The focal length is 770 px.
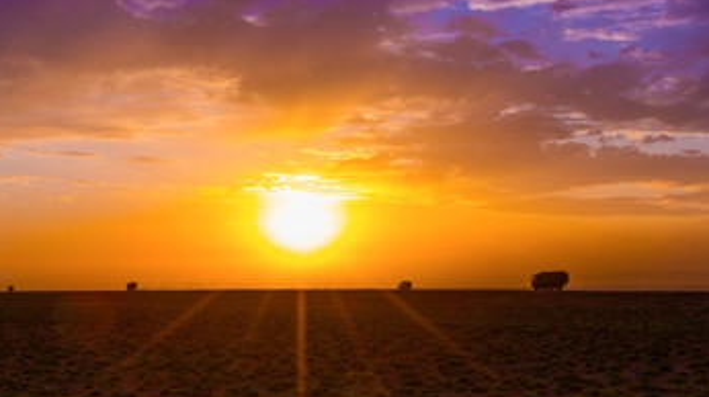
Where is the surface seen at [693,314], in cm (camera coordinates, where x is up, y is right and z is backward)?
(-844, 2454, -6035)

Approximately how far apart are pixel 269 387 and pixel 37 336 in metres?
24.0

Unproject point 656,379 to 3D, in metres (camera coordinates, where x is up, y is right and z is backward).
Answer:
(-7.20, 11.87, -32.72)

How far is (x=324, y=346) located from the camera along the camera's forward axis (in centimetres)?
4309

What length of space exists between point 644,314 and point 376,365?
1285 inches

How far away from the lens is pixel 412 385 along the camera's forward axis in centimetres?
3102

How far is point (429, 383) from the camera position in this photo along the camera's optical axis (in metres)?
31.4

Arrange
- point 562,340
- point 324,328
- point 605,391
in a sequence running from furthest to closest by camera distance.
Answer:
point 324,328, point 562,340, point 605,391

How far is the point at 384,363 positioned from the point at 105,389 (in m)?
13.8

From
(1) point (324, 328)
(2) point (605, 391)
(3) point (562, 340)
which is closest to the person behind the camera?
(2) point (605, 391)

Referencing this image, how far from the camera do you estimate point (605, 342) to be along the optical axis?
144ft

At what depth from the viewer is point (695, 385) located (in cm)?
3102

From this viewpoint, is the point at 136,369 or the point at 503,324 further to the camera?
the point at 503,324

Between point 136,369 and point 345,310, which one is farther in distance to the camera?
point 345,310

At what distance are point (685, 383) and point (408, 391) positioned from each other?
1072 cm

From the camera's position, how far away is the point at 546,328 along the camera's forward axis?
5240cm

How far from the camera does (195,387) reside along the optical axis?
29.3 m

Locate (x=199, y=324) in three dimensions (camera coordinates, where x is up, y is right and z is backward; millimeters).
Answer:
(-9287, -11446, -55959)

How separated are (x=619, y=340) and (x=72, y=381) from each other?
29.4m

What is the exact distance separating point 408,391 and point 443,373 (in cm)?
462

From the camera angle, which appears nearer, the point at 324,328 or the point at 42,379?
the point at 42,379

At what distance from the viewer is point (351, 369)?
35160 millimetres

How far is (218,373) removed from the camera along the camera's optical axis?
32.9m
